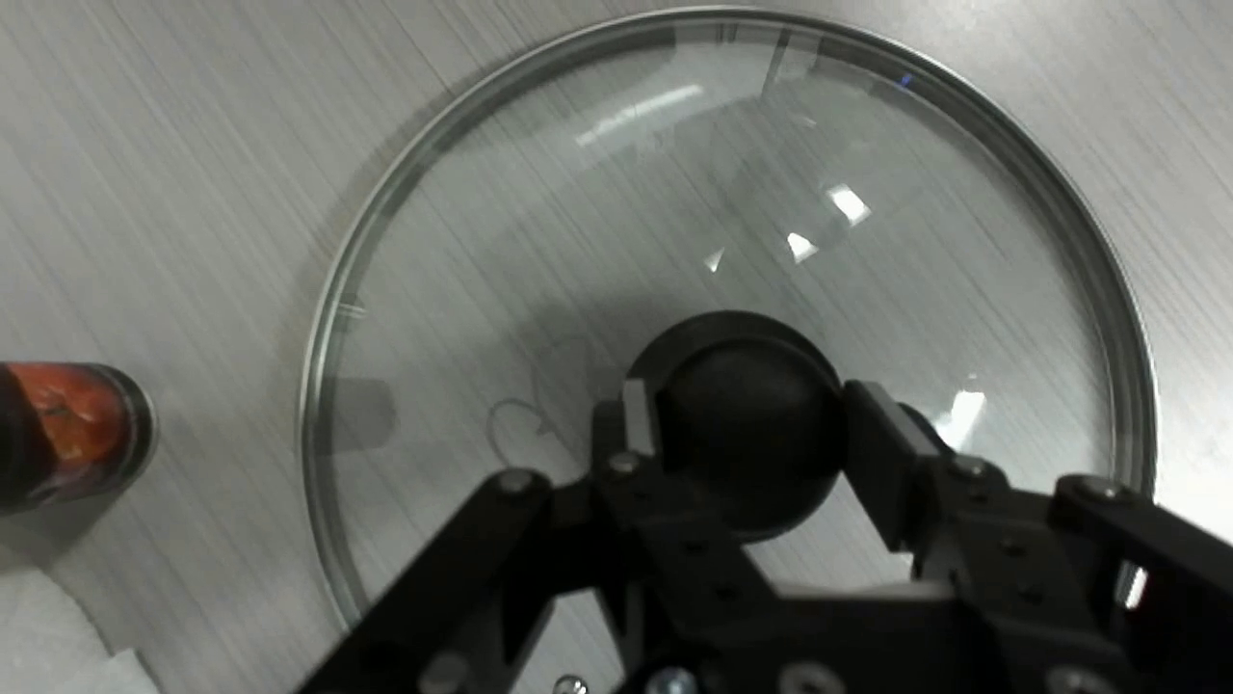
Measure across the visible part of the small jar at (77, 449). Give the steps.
Physical span ~ 3.8 cm
Opposite edges: (77, 362), (77, 499)
Span in pixels = 499 - 362 = 137 px
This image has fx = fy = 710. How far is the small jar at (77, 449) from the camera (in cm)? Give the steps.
Distance = focal length * physical span / span in pixels = 710 * 3.8 / 137 = 19.7 cm
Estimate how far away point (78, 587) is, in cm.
21.6
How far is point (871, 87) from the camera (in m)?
0.22
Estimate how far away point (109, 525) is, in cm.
21.7
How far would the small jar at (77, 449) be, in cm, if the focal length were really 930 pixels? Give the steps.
Distance = focal length * physical span / span in pixels = 930 * 3.8 / 137 = 25.8 cm
